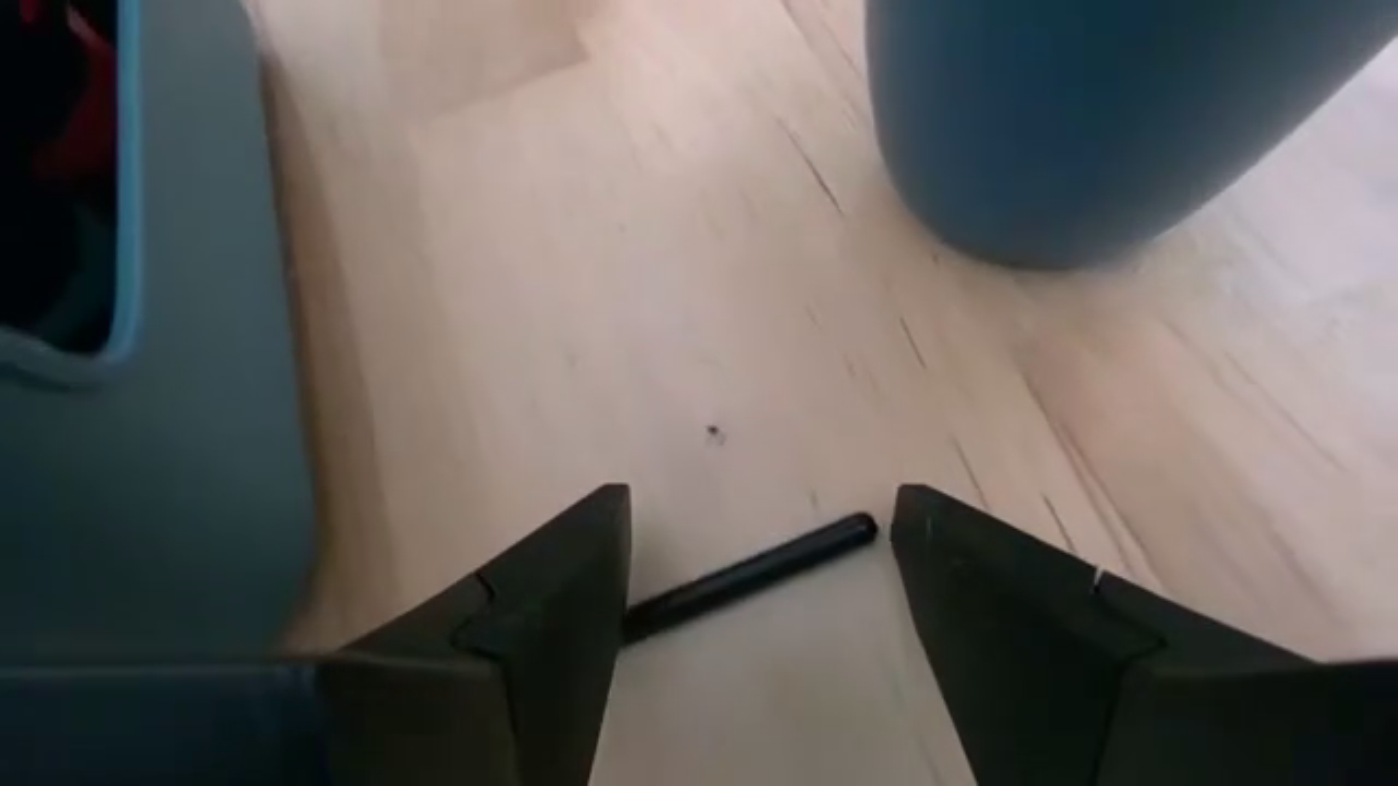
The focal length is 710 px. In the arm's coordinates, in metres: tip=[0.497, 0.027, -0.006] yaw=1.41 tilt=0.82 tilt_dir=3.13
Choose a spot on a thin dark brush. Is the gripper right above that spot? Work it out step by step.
Thin dark brush: pixel (754, 573)
Going straight down, the gripper lands at: (770, 522)
Gap right in the image: about -0.003 m
Gap up in the image: about -0.008 m
Image right, in the arm's axes = (cos(yaw), sin(yaw)) = (cos(1.41), sin(1.41)) = (0.160, 0.987)
Image up, in the arm's axes = (-sin(yaw), cos(yaw)) = (-0.987, 0.160)
Move = gap right * image right + gap up * image up = -0.003 * (0.160, 0.987) + (-0.008) * (-0.987, 0.160) = (0.007, -0.004) m
Target = tip + move = (0.497, 0.027) + (0.007, -0.004) = (0.504, 0.023) m
Length of the move = sqrt(0.007^2 + (-0.004)^2) = 0.008 m
Lined up (within 0.02 m)? 0.008 < 0.02, so yes
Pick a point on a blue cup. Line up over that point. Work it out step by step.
Blue cup: pixel (1071, 110)
Going straight down, the gripper lands at: (770, 522)
Gap right in the image: about 0.043 m
Gap up in the image: about 0.040 m
Image right, in the arm's axes = (cos(yaw), sin(yaw)) = (cos(1.41), sin(1.41)) = (0.160, 0.987)
Image up, in the arm's axes = (-sin(yaw), cos(yaw)) = (-0.987, 0.160)
Move = gap right * image right + gap up * image up = 0.043 * (0.160, 0.987) + 0.040 * (-0.987, 0.160) = (-0.033, 0.049) m
Target = tip + move = (0.497, 0.027) + (-0.033, 0.049) = (0.464, 0.076) m
Length of the move = sqrt((-0.033)^2 + 0.049^2) = 0.059 m
Lined up before the move (within 0.02 m)? 0.059 >= 0.02, so no
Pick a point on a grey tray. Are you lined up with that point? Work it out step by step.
Grey tray: pixel (132, 372)
Going straight down, the gripper lands at: (770, 522)
Gap right in the image: about -0.074 m
Gap up in the image: about 0.009 m
Image right, in the arm's axes = (cos(yaw), sin(yaw)) = (cos(1.41), sin(1.41)) = (0.160, 0.987)
Image up, in the arm's axes = (-sin(yaw), cos(yaw)) = (-0.987, 0.160)
Move = gap right * image right + gap up * image up = -0.074 * (0.160, 0.987) + 0.009 * (-0.987, 0.160) = (-0.021, -0.072) m
Target = tip + move = (0.497, 0.027) + (-0.021, -0.072) = (0.476, -0.045) m
Length of the move = sqrt((-0.021)^2 + (-0.072)^2) = 0.075 m
Lined up (within 0.02 m)? 0.075 >= 0.02, so no
